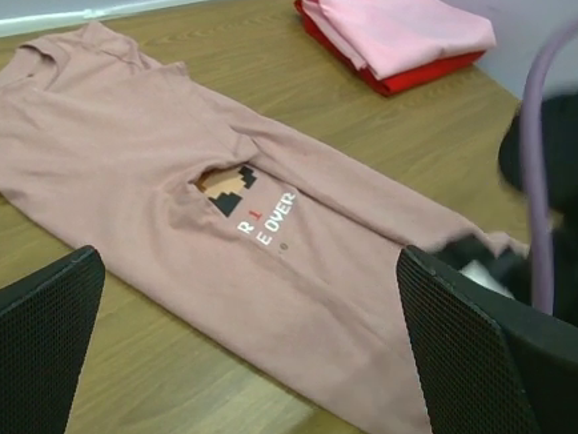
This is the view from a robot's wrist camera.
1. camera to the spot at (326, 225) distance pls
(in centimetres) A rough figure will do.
Its depth is about 54 centimetres.
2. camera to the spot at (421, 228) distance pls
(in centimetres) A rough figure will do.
Its depth is about 58 centimetres.
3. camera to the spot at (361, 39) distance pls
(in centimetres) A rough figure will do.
Its depth is about 71 centimetres.
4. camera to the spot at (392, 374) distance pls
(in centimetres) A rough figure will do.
Its depth is about 46 centimetres.
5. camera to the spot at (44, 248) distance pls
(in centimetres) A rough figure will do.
Its depth is about 44 centimetres.
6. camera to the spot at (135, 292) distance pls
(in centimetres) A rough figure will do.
Its depth is about 44 centimetres.
